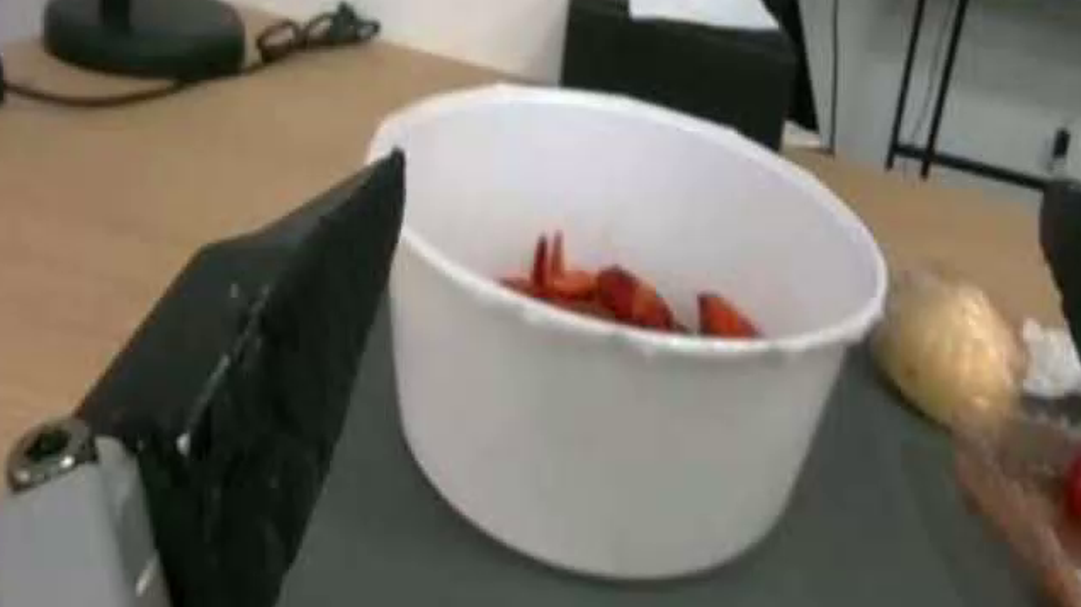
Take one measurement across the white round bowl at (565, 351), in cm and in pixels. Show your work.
Real span ≈ 21.7 cm
Edges: (479, 526), (681, 116)
Span in the image = sqrt((681 - 479)^2 + (526 - 116)^2) = 457 px
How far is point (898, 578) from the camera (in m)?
0.362
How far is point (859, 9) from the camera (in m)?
3.001
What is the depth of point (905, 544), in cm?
38.1
